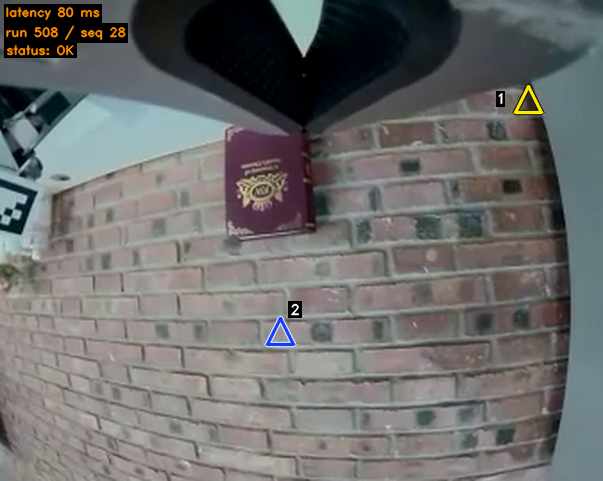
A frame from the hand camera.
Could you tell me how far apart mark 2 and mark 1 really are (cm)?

67.7

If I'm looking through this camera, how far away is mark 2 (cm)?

48.1

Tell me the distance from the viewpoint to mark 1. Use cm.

41.4

